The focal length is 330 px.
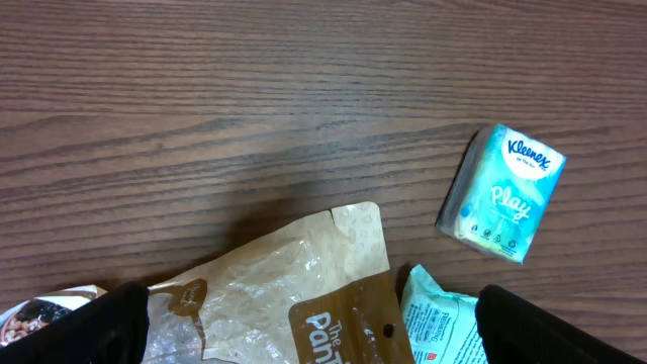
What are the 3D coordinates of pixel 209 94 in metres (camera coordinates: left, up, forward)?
(0.072, 0.056, 0.212)

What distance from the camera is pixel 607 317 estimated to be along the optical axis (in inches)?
9.07

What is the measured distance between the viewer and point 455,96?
22.3cm

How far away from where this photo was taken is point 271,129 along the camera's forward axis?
215mm

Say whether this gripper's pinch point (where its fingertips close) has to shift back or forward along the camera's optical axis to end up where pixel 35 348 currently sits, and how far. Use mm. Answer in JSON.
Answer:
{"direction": "back", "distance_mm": 35}

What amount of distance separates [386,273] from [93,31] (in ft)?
0.778

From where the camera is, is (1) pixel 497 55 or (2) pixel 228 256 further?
(1) pixel 497 55

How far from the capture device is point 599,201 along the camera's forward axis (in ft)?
0.754

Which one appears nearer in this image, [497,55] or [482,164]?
[482,164]

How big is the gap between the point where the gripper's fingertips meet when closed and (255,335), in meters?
0.096

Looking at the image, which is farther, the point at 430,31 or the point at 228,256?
the point at 430,31

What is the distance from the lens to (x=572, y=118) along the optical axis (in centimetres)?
22.9

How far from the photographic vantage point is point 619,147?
0.231 meters

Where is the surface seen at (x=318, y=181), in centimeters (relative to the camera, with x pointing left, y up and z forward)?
(0.1, -0.1, 21.6)

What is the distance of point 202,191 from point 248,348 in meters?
0.098

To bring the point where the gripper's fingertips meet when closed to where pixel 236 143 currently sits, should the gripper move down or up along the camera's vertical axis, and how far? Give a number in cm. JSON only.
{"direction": "up", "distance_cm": 5.9}

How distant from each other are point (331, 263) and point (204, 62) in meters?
0.150

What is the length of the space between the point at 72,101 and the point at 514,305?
25.3cm

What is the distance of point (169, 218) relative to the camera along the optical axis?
0.687 feet

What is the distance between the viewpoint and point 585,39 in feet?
0.755

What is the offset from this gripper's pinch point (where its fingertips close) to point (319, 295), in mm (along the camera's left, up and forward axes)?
(0, -28, 83)

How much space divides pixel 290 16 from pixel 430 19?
3.74 inches

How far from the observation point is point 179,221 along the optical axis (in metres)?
0.210

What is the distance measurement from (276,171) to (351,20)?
11.3 cm

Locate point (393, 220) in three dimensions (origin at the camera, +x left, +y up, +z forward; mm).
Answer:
(-49, -27, 220)

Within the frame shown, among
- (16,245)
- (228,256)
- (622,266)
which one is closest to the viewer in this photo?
(228,256)

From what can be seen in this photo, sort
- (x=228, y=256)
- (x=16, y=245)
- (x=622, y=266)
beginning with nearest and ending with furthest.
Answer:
1. (x=228, y=256)
2. (x=16, y=245)
3. (x=622, y=266)
